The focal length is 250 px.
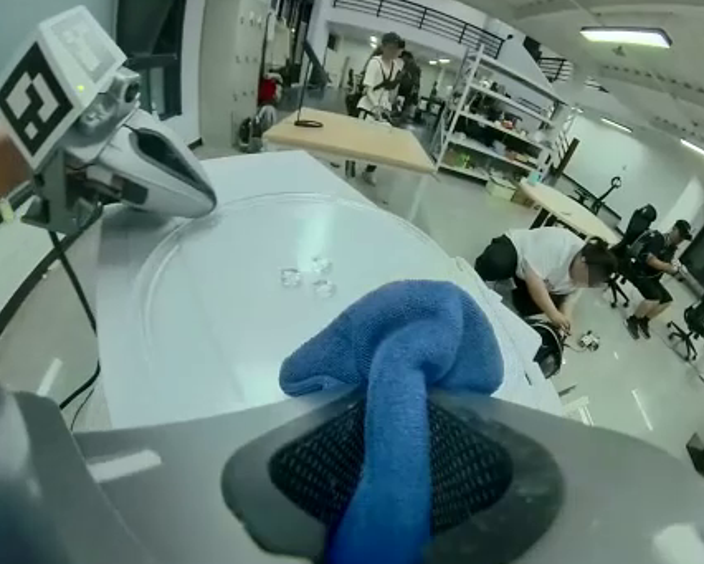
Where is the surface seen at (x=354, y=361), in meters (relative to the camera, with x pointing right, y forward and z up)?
(0.001, 0.108, -0.035)

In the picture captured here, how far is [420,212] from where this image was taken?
2.513m

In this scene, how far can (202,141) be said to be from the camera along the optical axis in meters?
2.655

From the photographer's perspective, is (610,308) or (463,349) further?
(610,308)

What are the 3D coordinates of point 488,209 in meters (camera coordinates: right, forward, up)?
(1.840, 2.948, 0.992)

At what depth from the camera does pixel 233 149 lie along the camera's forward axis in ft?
8.827

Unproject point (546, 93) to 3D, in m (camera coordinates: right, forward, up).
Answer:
(2.827, 2.399, 2.870)

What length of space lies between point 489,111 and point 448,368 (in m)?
4.345

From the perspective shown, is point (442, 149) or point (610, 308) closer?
point (610, 308)

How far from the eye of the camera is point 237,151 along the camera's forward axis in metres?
2.669

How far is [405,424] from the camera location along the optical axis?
0.239 ft

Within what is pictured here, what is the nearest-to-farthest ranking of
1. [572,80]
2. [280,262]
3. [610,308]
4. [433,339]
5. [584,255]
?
1. [433,339]
2. [280,262]
3. [584,255]
4. [610,308]
5. [572,80]

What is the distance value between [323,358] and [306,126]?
5.454 ft

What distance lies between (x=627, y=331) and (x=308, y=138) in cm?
334.9

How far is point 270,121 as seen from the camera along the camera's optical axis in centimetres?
321.9

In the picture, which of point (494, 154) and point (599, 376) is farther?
point (494, 154)

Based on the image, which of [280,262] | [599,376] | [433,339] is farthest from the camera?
[599,376]

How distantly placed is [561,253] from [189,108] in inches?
151.09

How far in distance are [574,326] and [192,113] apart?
14.909 ft

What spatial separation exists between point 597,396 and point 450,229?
2.004 metres

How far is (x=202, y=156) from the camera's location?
249.0 centimetres

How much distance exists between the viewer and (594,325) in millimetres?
1614

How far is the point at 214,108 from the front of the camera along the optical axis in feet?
7.797
